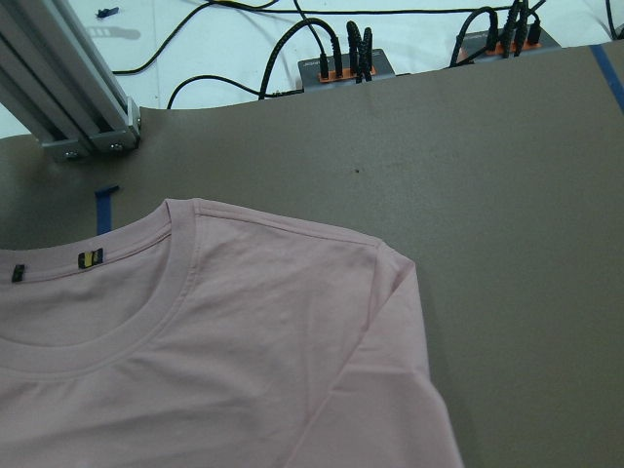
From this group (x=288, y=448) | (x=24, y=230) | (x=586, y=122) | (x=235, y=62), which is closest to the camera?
(x=288, y=448)

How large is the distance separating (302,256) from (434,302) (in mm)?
92

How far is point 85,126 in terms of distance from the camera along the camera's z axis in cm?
31.1

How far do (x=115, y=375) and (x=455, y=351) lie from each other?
0.701ft

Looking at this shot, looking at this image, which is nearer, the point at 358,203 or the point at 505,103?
the point at 358,203

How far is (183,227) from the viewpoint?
318mm

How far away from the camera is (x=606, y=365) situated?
276 millimetres

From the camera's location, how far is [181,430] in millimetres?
269

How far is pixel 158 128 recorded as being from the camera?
34.9 cm

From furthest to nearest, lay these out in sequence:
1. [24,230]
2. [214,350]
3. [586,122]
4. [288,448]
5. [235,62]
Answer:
[235,62] > [586,122] > [24,230] > [214,350] > [288,448]

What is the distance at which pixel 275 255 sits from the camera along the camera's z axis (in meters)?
0.31

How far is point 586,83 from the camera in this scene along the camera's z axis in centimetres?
35.6

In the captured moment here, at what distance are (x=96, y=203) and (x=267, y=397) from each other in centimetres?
18.6

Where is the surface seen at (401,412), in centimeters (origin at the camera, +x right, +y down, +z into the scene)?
(5.1, 10.5, 26.3)

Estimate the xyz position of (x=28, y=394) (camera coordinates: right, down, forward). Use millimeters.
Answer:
(-177, 101, 279)

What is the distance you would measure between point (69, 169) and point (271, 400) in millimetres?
227

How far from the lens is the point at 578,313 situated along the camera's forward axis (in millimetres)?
289

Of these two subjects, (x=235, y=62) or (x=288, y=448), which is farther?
(x=235, y=62)

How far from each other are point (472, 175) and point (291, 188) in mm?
132

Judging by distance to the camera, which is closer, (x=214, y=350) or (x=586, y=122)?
(x=214, y=350)

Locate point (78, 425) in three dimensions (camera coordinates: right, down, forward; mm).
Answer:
(-142, 117, 272)

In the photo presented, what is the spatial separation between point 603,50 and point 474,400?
11.91 inches

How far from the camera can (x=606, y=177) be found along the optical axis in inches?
12.77
